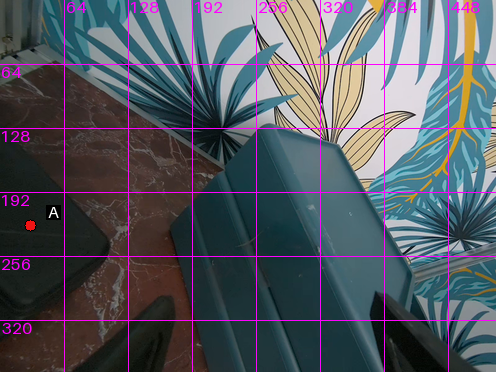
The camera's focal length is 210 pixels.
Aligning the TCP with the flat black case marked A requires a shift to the left.
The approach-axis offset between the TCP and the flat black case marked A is 3.0 inches.
